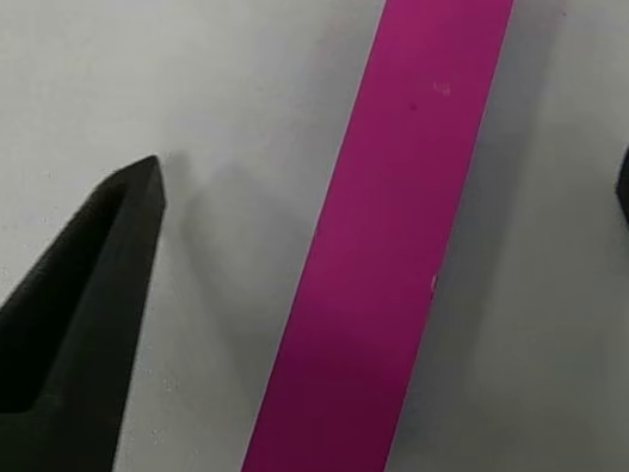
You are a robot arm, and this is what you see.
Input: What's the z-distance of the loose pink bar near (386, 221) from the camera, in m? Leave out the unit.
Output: 0.119
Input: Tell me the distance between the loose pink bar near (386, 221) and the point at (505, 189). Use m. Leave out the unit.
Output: 0.024
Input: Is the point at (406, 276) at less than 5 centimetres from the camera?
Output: nope
